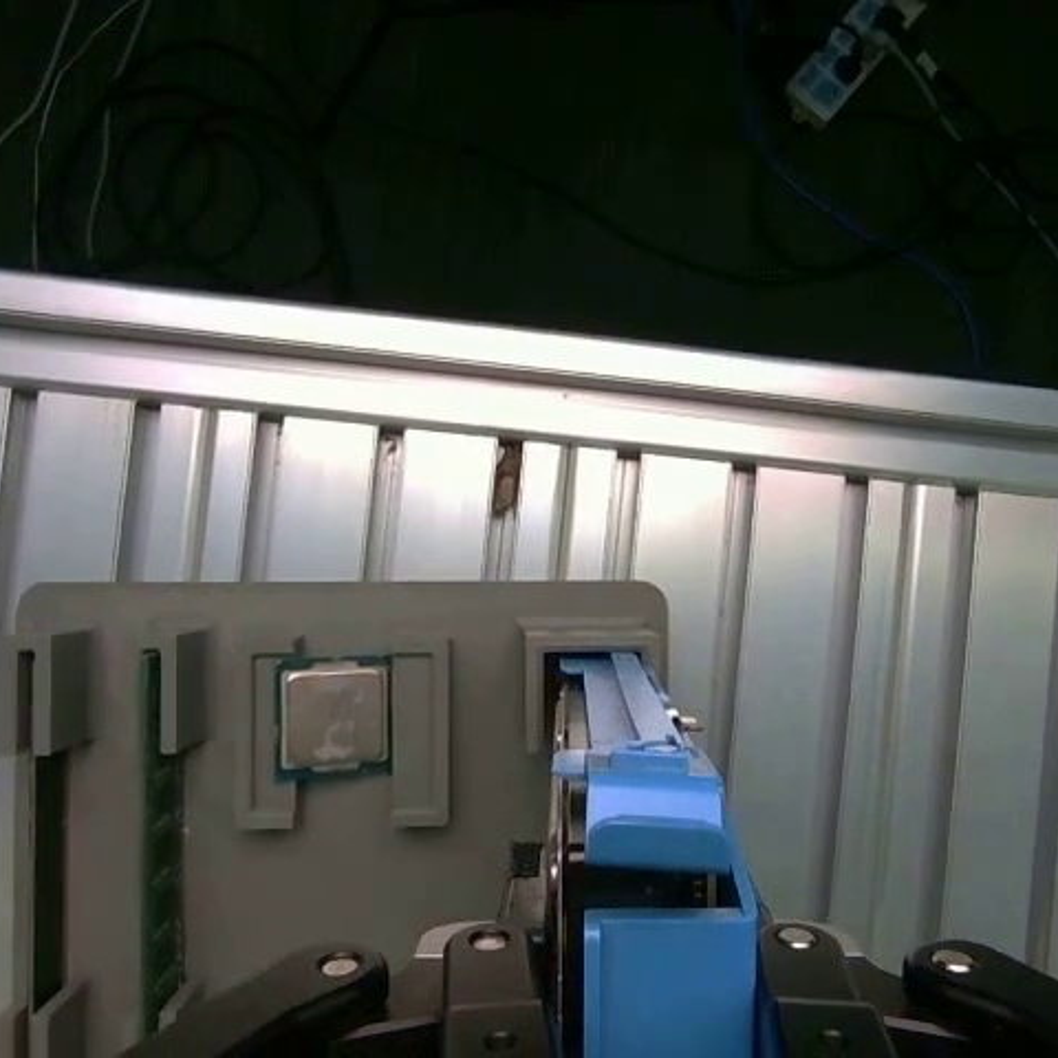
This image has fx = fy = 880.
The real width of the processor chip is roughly 3.2 cm.
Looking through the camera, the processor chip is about 26.9 cm away.
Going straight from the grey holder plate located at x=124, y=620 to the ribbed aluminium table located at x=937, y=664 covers 26.9 cm.
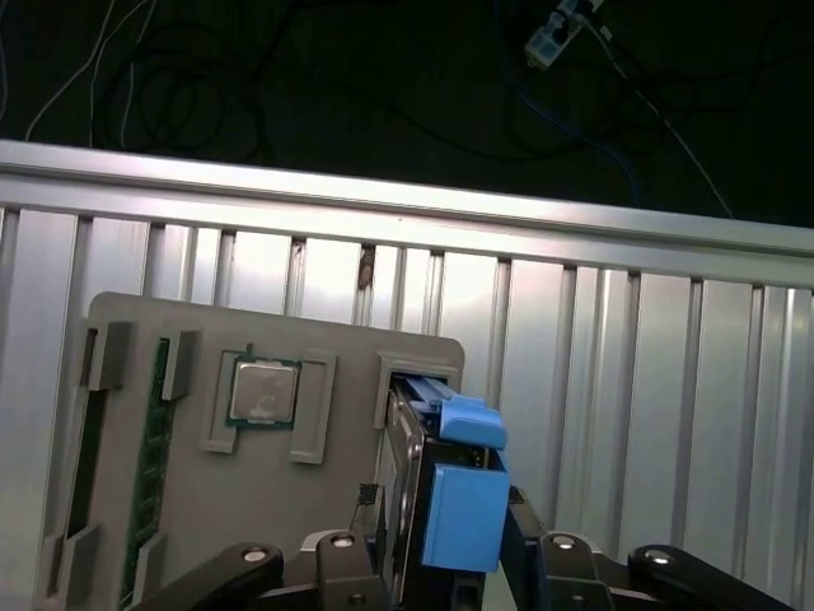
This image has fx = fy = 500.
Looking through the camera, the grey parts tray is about 27.3 cm away.
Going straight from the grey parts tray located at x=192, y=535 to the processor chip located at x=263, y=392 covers 8.9 cm.
